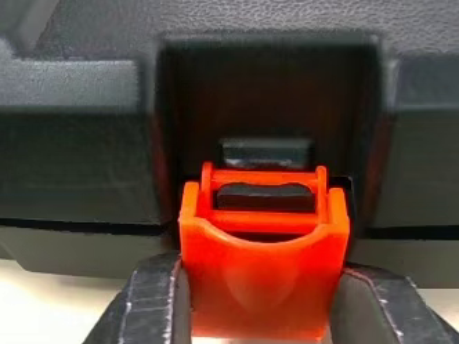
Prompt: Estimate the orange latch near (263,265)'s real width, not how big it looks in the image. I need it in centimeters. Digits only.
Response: 2.7

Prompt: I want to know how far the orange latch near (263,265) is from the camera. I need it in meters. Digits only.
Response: 0.089

